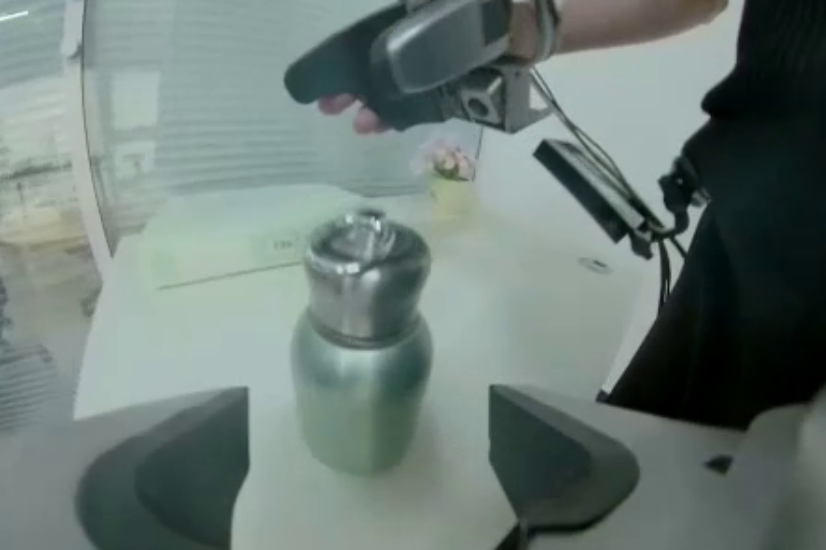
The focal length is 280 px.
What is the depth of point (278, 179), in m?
0.57
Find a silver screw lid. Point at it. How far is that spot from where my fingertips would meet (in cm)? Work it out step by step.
Where the fingertips would meet: at (393, 383), depth ≈ 11.0 cm
Silver screw lid: at (364, 261), depth ≈ 10.0 cm
Ahead = object depth − fingertip depth = 10.0 − 11.0 = -1.0 cm
Right of the fingertips ≈ -1.1 cm
Down from the fingertips ≈ -5.1 cm
Total distance = √(ahead² + right² + down²) = √((-1.0)² + (-1.1)² + (-5.1)²) = 5.3 cm
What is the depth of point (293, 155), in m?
0.57
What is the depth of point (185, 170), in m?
0.46
